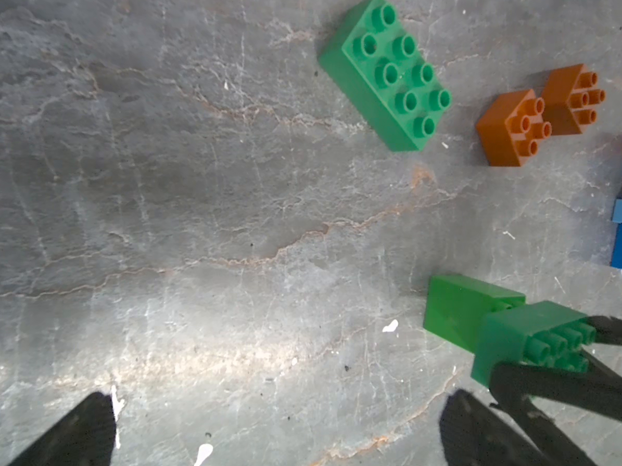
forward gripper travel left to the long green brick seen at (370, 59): 4.0 in
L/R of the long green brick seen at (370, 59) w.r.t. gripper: right
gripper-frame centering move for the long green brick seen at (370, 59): 1.6 in right, then 2.9 in up
